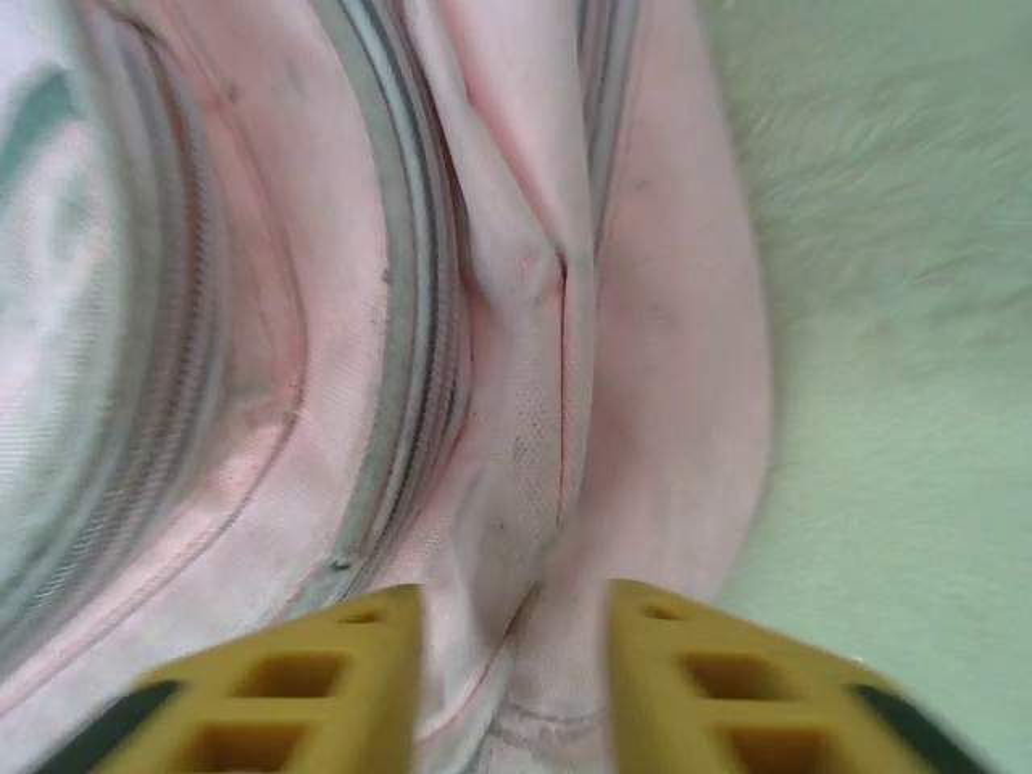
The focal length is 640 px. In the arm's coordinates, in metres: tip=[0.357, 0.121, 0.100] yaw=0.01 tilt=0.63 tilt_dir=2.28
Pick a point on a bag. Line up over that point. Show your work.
Bag: pixel (381, 286)
Where the gripper would land: (628, 527)
Gap right in the picture ≈ -0.042 m
Gap up in the picture ≈ 0.054 m
Picture right, in the arm's axes = (cos(yaw), sin(yaw)) = (cos(0.01), sin(0.01)) = (1.000, 0.010)
Picture up, in the arm's axes = (-sin(yaw), cos(yaw)) = (-0.010, 1.000)
Move = gap right × picture right + gap up × picture up = -0.042 × (1.000, 0.010) + 0.054 × (-0.010, 1.000) = (-0.043, 0.054) m
Goal = tip + move = (0.357, 0.121) + (-0.043, 0.054) = (0.314, 0.175) m
Distance to move = √((-0.043)² + 0.054²) = 0.069 m
Already lined up (within 0.02 m)? 0.069 ≥ 0.02, so no
